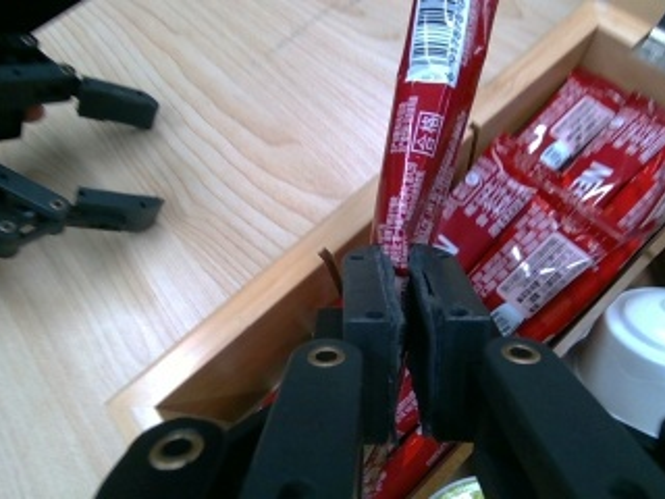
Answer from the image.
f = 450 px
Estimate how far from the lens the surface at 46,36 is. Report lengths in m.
0.335
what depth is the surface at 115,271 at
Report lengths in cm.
24.4
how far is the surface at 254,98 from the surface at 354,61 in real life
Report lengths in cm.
6.6
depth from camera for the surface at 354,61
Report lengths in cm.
27.9
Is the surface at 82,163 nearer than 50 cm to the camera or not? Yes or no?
Yes
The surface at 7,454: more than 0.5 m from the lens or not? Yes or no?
No
